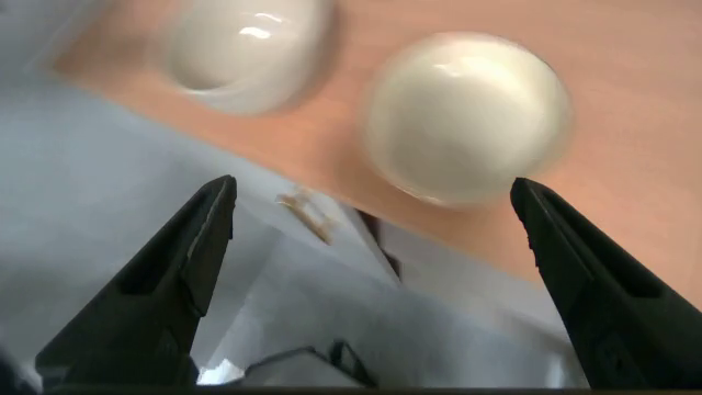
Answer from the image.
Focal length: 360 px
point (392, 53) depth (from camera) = 13 inches
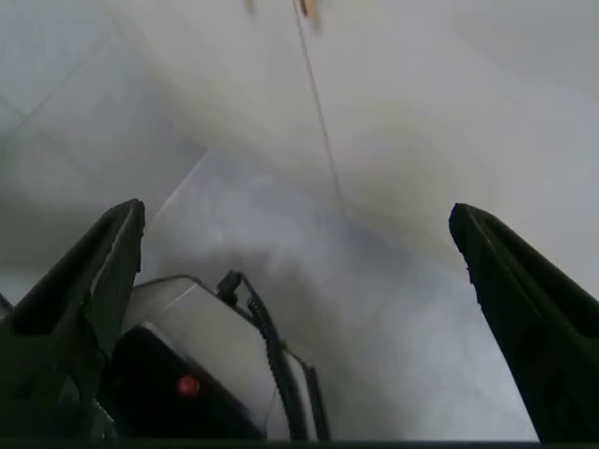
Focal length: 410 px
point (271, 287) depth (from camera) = 34 inches
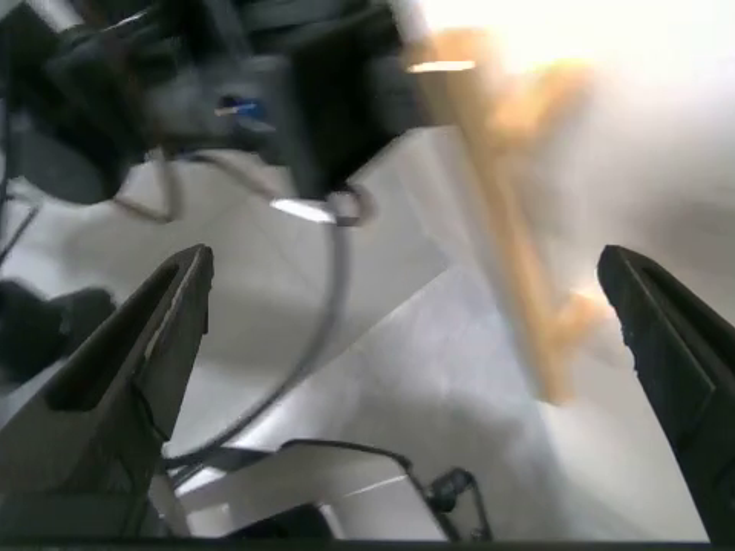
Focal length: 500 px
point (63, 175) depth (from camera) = 10 inches
